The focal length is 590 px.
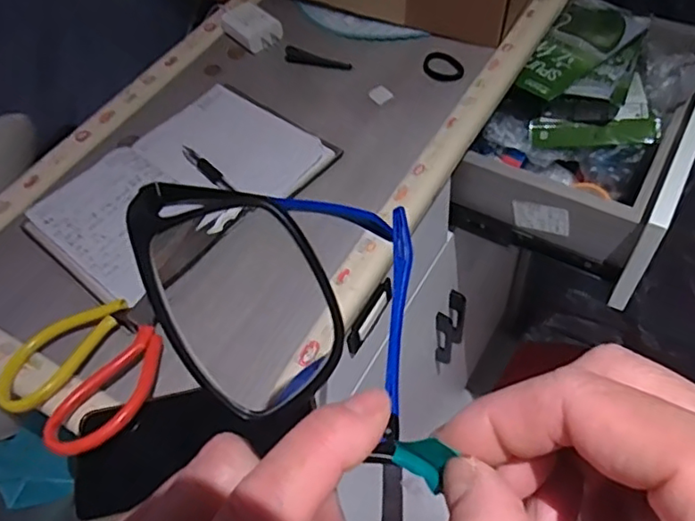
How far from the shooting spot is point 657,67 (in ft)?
2.345

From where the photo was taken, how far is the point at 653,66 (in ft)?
2.371

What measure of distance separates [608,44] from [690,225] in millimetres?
588

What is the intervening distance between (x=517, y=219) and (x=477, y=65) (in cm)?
17.5

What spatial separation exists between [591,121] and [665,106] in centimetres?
7.9

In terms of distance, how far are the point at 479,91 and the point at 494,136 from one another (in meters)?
0.104

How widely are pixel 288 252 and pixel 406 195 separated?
0.390 feet

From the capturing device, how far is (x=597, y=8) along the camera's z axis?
0.752m

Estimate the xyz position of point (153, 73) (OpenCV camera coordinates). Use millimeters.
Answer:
(-221, -214, 688)

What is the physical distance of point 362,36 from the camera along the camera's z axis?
709 mm

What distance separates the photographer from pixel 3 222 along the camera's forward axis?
570 millimetres

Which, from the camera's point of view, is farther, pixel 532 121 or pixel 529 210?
pixel 532 121

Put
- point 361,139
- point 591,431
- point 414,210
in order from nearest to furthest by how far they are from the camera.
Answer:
point 591,431 < point 414,210 < point 361,139

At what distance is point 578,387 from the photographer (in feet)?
0.432

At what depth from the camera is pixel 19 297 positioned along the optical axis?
1.694 feet

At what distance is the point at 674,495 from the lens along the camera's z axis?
0.111 meters

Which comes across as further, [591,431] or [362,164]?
[362,164]

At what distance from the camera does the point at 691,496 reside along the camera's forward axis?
0.355 feet

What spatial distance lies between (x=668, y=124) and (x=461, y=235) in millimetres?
327

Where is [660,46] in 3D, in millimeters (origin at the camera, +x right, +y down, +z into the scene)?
(404, -276, 750)

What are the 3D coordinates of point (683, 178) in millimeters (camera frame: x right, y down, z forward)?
(322, -78, 555)

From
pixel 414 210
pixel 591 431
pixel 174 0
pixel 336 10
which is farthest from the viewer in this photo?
pixel 174 0

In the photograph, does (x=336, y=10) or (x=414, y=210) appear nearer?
(x=414, y=210)
